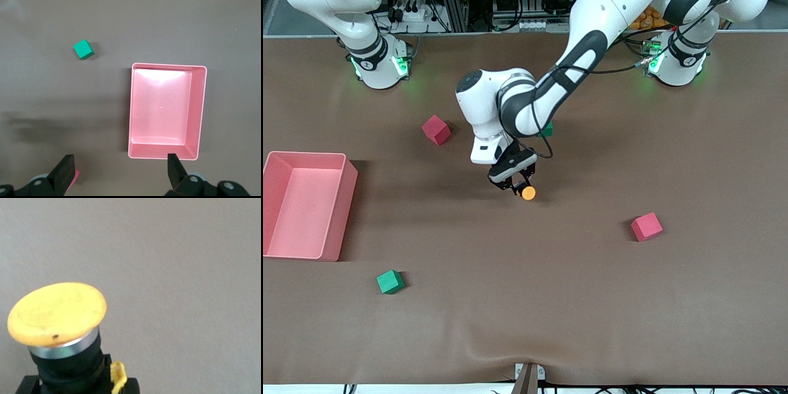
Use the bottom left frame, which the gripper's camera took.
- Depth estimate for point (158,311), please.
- about 27.2 cm
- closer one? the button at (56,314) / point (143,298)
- the button at (56,314)
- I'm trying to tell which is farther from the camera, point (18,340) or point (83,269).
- point (83,269)
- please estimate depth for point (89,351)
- about 13.0 cm
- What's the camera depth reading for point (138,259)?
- about 28.4 cm
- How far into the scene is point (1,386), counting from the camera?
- about 25.7 cm
